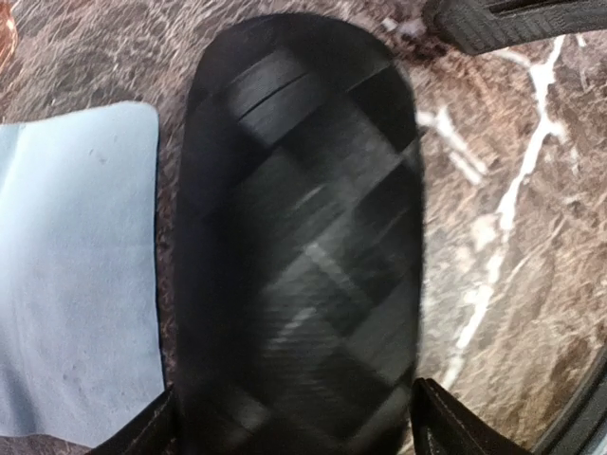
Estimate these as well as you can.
depth of the light blue cloth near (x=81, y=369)
Reply in plain English.
Around 9.9 centimetres.

Tell me whether the light blue cloth is left or right of the end effector. Reply in plain English.
Left for the light blue cloth.

